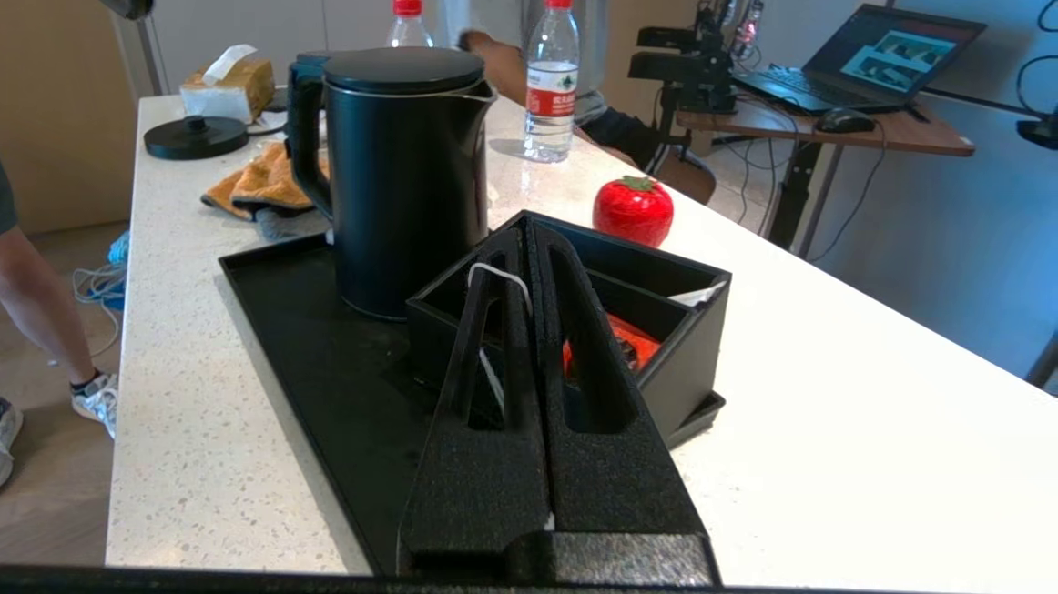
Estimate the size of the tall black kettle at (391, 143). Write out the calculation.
True span ≈ 20.8 cm
Edge pixels: (388, 317), (393, 48)
Span in the image = sqrt((393 - 388)^2 + (317 - 48)^2) = 269 px
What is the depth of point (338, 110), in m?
0.408
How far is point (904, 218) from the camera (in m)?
1.397
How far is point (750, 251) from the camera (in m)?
0.571
